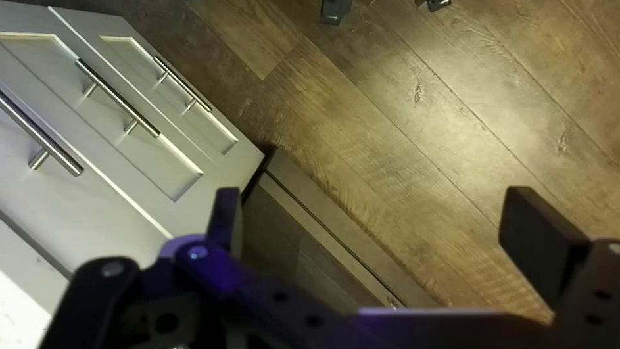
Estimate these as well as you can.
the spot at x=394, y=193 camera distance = 51 in.
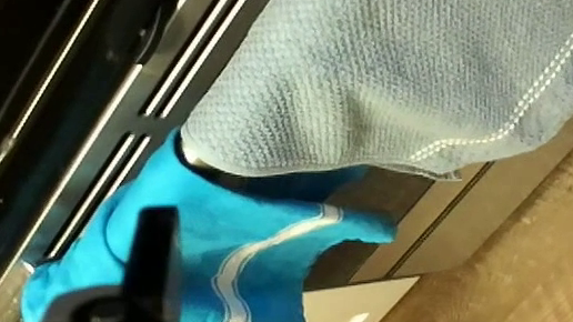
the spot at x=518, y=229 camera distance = 48 in.
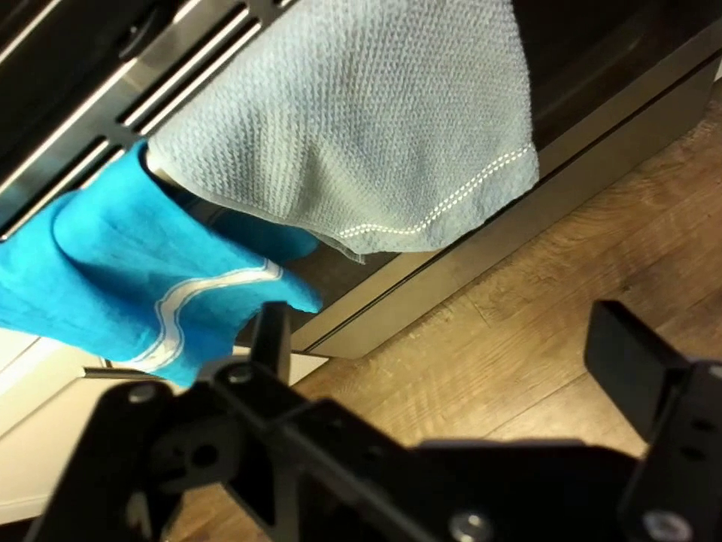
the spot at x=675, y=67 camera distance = 29 in.
